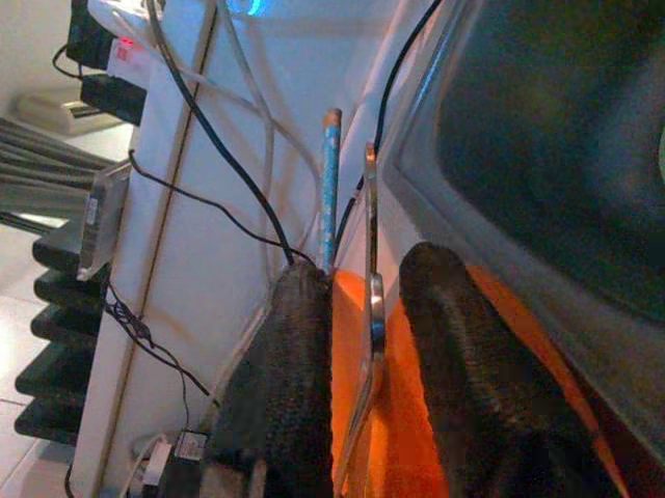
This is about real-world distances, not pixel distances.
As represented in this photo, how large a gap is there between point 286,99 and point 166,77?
0.113 m

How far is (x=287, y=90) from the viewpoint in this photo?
1.380 ft

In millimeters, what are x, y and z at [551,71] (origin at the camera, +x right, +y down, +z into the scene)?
(176, -145, 337)

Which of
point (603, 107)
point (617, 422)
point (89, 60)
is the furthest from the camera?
point (89, 60)

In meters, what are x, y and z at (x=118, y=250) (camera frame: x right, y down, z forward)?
(-0.237, 0.002, 0.458)

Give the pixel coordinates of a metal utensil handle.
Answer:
(371, 281)

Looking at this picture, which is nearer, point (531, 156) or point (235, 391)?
point (235, 391)

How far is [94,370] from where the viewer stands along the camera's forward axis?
0.529 meters

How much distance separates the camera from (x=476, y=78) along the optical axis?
33.8 centimetres

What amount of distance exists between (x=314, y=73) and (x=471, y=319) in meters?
0.396

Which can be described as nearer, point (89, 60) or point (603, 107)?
point (603, 107)

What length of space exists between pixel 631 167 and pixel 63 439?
31.27 inches

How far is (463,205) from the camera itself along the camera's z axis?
0.849ft

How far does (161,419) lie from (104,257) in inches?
10.98

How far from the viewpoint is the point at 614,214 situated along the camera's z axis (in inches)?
12.41

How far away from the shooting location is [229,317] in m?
0.513

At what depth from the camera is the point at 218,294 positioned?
49.7cm

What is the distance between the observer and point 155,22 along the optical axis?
37.5cm

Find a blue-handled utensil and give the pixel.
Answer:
[329, 187]
